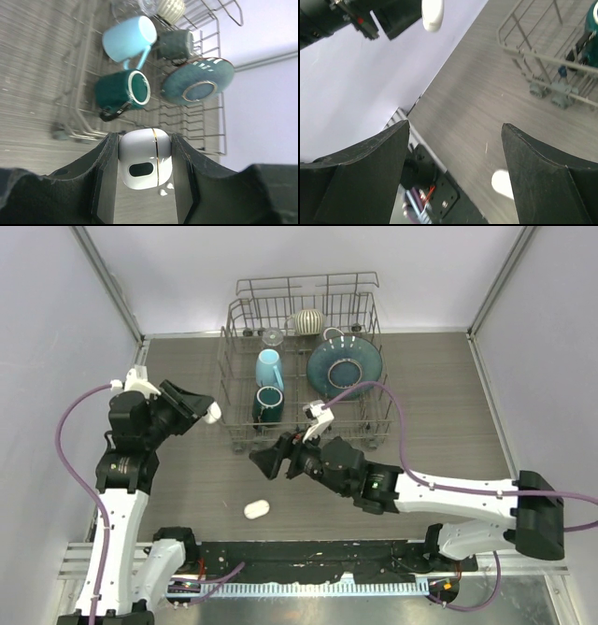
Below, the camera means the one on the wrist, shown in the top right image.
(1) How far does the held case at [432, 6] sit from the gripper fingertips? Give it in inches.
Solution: 5.1in.
